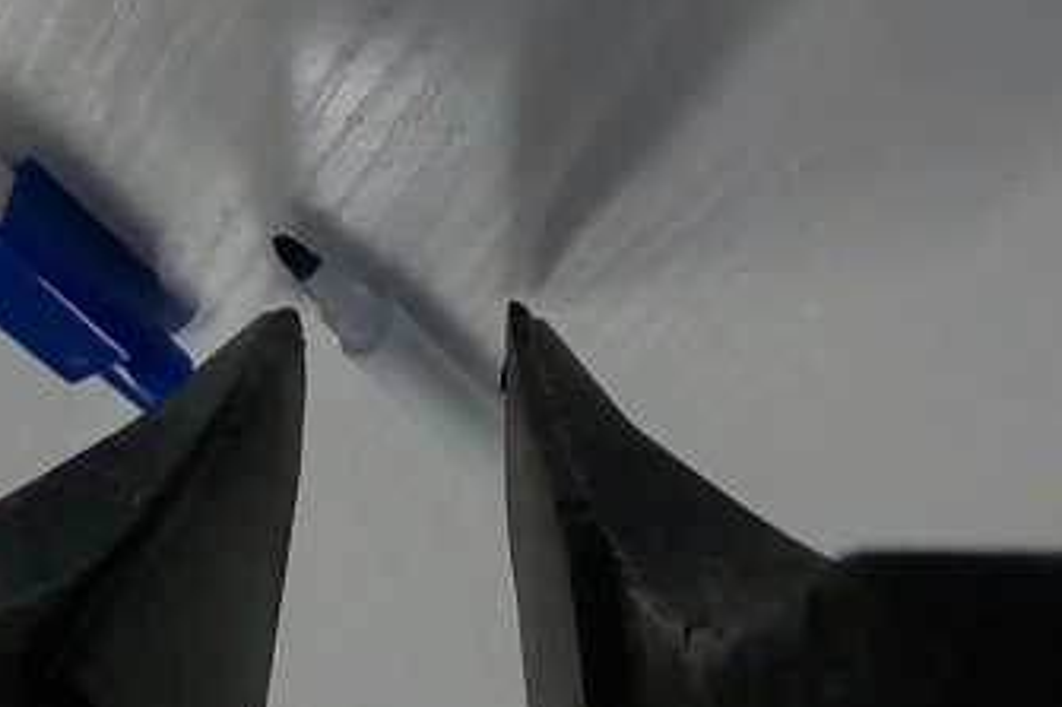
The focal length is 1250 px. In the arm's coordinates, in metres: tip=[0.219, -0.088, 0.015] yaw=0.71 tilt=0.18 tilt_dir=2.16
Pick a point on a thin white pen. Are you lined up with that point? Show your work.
Thin white pen: pixel (378, 337)
Where the gripper would land: (400, 292)
Offset right in the picture ≈ -0.003 m
Offset up in the picture ≈ -0.008 m
Picture right, in the arm's axes = (cos(yaw), sin(yaw)) = (cos(0.71), sin(0.71)) = (0.758, 0.652)
Picture up, in the arm's axes = (-sin(yaw), cos(yaw)) = (-0.652, 0.758)
Move = offset right × picture right + offset up × picture up = -0.003 × (0.758, 0.652) + (-0.008) × (-0.652, 0.758) = (0.003, -0.008) m
Target = tip + move = (0.219, -0.088) + (0.003, -0.008) = (0.222, -0.096) m
Length of the move = √(0.003² + (-0.008)²) = 0.009 m
Lined up (within 0.02 m)? 0.009 < 0.02, so yes
